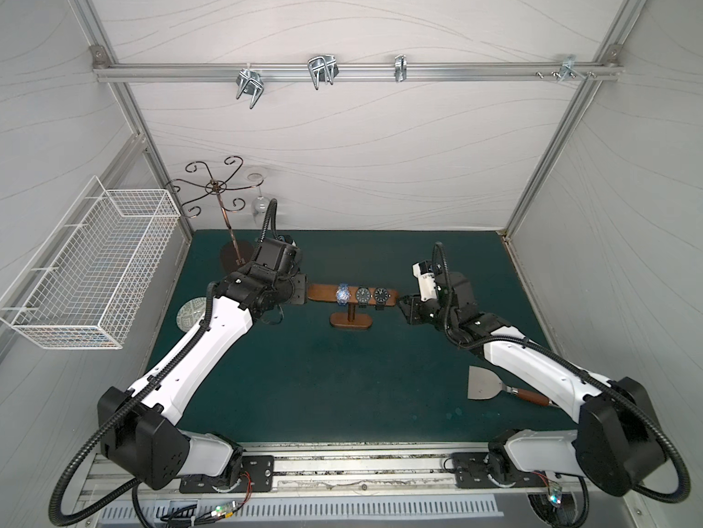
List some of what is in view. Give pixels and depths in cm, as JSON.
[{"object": "wooden T-shaped watch stand", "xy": [316, 292], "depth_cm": 88.8}, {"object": "blue translucent watch", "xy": [342, 295], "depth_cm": 87.1}, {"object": "black wire glass holder stand", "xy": [238, 256], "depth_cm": 111.3}, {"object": "aluminium crossbar rail", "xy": [115, 63], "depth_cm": 81.1}, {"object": "white slotted cable duct", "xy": [150, 511], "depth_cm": 71.1}, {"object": "white wire basket", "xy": [89, 280], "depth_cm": 70.2}]
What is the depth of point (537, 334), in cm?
99.6
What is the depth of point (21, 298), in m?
0.575
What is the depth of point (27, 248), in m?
0.614
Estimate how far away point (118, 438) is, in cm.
41.6
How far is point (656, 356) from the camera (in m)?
0.581
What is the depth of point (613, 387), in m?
0.451
